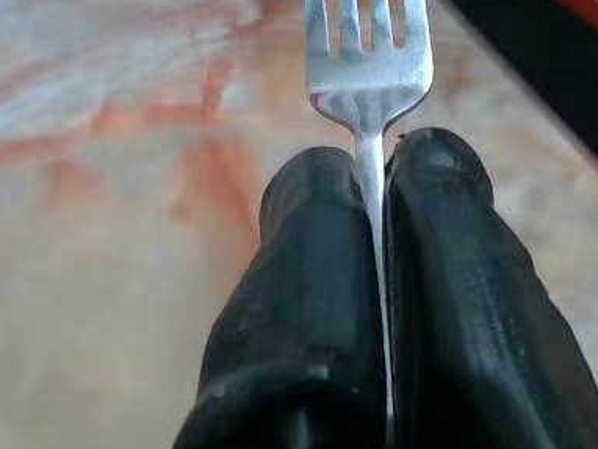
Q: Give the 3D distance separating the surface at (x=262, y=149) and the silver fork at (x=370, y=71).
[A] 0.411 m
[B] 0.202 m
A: B
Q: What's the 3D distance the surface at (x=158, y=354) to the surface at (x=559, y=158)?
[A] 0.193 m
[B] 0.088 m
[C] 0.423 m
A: A
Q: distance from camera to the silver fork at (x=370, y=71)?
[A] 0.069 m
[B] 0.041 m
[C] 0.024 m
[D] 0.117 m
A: D
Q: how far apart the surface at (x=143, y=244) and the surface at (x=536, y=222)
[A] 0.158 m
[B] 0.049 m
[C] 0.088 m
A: A
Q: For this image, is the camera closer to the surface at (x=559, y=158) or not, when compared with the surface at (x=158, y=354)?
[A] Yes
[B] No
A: B
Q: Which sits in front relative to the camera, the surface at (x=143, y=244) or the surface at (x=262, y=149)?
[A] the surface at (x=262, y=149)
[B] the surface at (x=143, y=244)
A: B
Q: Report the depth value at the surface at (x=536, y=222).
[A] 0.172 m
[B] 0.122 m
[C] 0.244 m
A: C
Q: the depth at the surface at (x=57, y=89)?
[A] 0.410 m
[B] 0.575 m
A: A
